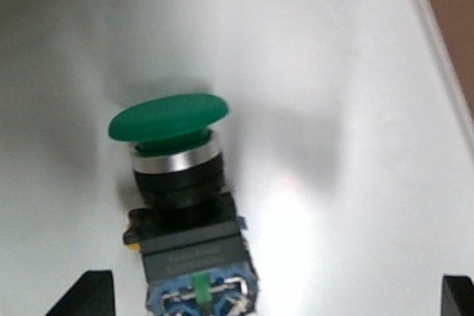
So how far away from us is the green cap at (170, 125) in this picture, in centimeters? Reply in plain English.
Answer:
From the viewpoint of this photo, the green cap at (170, 125) is 20.9cm away.
